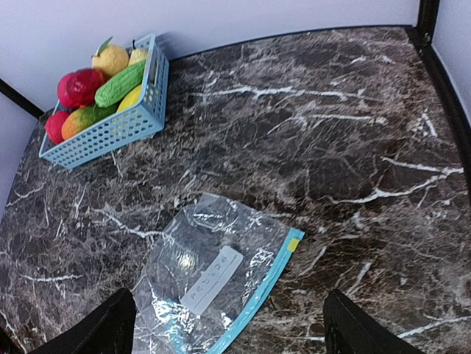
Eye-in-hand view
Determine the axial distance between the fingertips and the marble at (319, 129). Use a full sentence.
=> Along the tool axis, the marble at (319, 129) sits beyond the tool tip by 25.1 cm.
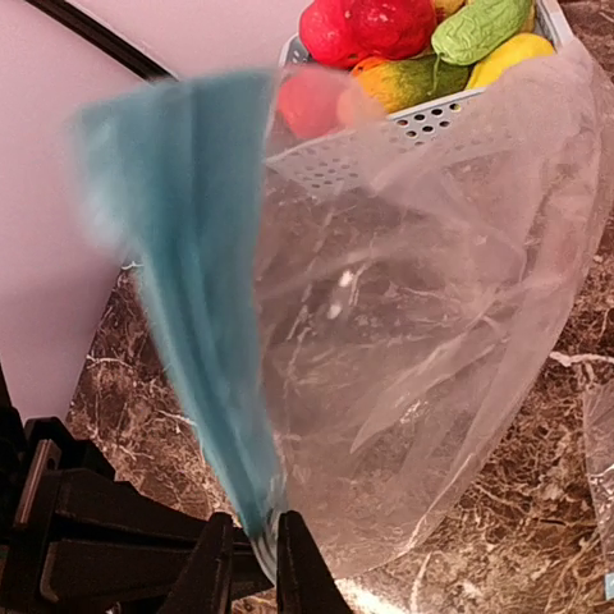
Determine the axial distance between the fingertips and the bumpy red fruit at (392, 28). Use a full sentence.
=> Along the tool axis, the bumpy red fruit at (392, 28) sits beyond the tool tip by 28.5 cm.
